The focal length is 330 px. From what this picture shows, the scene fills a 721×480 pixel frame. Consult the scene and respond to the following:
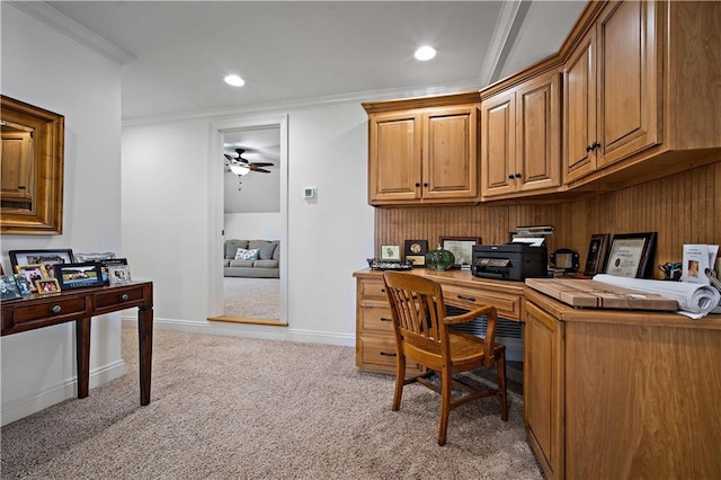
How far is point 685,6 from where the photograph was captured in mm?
1079

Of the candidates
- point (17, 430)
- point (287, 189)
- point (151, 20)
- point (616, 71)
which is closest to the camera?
point (616, 71)

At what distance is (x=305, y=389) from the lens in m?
2.30

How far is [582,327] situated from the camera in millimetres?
1183

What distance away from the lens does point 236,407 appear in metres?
2.05

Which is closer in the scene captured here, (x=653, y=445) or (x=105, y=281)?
(x=653, y=445)

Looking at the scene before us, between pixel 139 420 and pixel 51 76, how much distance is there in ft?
7.31

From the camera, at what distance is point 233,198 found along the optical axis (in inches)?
348

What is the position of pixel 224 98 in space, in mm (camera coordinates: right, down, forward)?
(-1388, -1446, 3344)

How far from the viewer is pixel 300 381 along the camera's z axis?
7.98ft

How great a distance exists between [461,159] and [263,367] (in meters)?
2.34

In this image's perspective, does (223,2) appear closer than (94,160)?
Yes

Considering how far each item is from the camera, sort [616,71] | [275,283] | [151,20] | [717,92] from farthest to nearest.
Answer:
[275,283] > [151,20] > [616,71] > [717,92]

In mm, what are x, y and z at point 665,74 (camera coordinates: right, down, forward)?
(1041, -564, 1117)

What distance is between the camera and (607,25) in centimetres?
147

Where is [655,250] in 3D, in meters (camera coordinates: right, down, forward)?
(1.44, 0.05, 1.60)

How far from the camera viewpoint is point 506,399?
78.2 inches

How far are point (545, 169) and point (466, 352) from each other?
125cm

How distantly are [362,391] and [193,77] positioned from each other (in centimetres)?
298

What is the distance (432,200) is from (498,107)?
2.70 feet

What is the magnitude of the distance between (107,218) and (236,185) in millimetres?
6420

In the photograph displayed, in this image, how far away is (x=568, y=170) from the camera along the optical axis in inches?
75.9

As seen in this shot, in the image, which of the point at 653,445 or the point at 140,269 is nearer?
the point at 653,445
